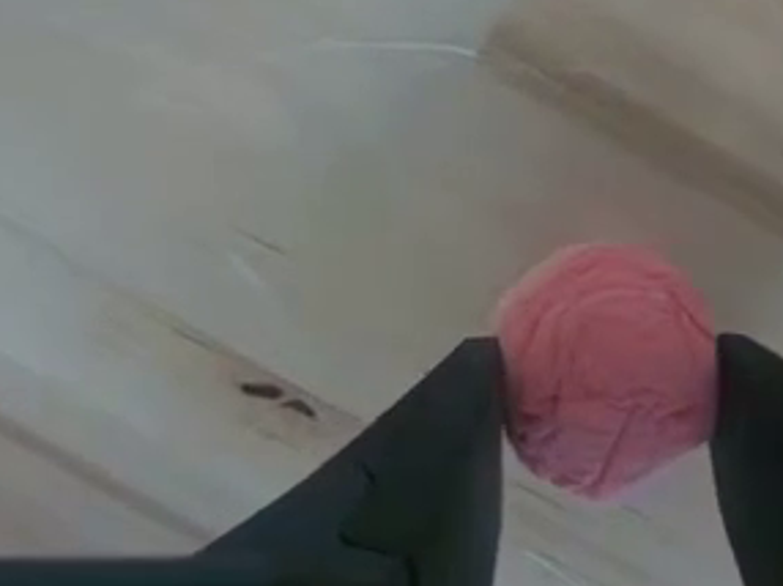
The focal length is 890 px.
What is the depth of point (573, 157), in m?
0.117
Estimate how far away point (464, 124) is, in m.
0.117
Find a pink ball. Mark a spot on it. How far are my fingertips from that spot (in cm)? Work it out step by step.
Where the fingertips would meet: at (607, 368), depth ~ 10.9 cm
Pink ball: at (600, 319), depth ~ 10.2 cm
Ahead = object depth - fingertip depth = 10.2 - 10.9 = -0.7 cm
Right of the fingertips ~ -0.1 cm
Down from the fingertips ~ -0.7 cm
Distance = sqrt(ahead**2 + right**2 + down**2) = sqrt((-0.7)**2 + (-0.1)**2 + (-0.7)**2) = 1.0 cm
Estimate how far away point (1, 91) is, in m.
0.118
